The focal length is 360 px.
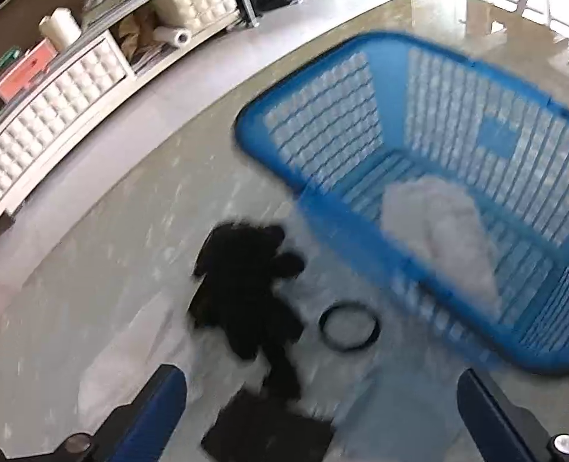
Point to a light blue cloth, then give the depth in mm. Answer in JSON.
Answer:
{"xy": [396, 419], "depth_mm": 237}

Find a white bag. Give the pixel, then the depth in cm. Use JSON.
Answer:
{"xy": [132, 361], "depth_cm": 27.8}

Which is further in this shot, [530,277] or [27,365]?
[27,365]

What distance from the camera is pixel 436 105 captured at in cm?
26.2

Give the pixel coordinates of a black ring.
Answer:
(348, 328)

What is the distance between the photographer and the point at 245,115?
10.05 inches

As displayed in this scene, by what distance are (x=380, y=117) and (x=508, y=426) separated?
29.5cm

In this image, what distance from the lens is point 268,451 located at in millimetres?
236

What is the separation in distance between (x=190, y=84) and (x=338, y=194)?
1239 millimetres

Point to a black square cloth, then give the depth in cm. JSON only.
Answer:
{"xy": [267, 446], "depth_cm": 23.8}

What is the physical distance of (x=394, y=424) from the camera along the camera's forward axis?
0.771 feet

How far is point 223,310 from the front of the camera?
10.91 inches

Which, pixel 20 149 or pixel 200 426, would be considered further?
pixel 20 149

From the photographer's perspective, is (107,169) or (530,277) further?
(107,169)

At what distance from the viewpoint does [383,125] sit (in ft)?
1.055

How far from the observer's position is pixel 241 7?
146.4 centimetres

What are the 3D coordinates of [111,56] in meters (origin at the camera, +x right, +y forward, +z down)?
(-0.714, 1.233, -0.721)

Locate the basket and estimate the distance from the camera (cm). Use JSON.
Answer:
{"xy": [431, 48], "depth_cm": 23.2}

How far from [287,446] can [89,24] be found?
1.540 m

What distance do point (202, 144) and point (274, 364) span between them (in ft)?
1.000

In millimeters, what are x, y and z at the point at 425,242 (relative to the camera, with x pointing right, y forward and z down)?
(107, 260, 8)

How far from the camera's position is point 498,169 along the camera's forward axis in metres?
0.247
